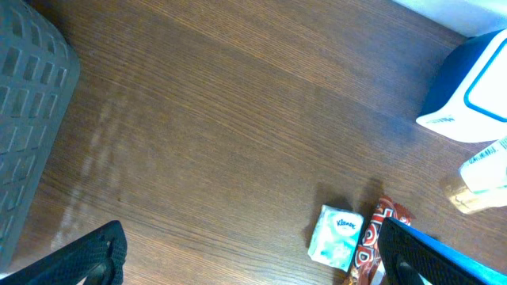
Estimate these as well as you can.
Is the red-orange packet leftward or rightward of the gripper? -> Right.
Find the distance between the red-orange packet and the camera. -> Approx. 13.2 inches.
